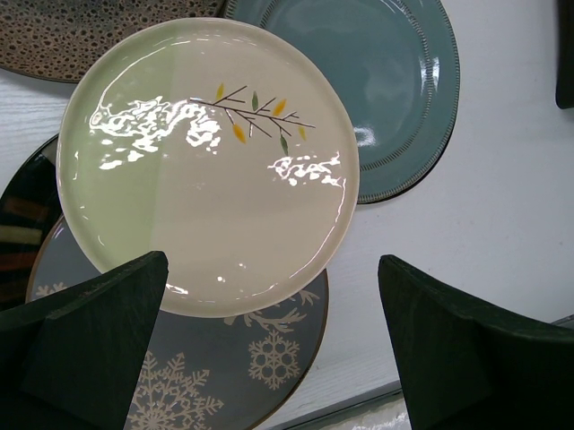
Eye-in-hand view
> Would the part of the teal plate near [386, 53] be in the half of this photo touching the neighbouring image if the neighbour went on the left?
No.
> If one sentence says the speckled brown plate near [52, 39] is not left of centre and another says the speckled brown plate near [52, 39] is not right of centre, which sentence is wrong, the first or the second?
The first.
